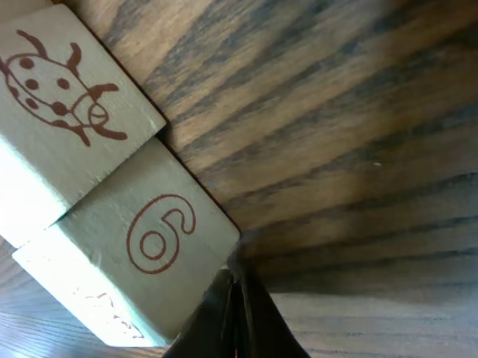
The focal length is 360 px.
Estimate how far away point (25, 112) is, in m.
0.06
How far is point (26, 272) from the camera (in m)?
0.20
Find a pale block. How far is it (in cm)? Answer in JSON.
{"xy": [131, 255], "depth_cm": 6.9}
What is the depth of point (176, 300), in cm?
7.2
